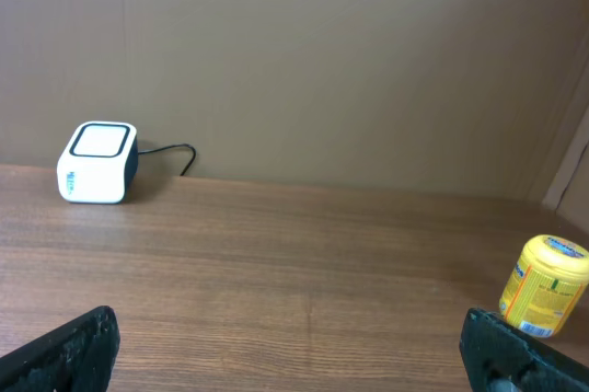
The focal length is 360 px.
### how far from the tin can near (552, 275) are the gripper tips right now
Give it in centimeters. Leave out the unit.
32.8

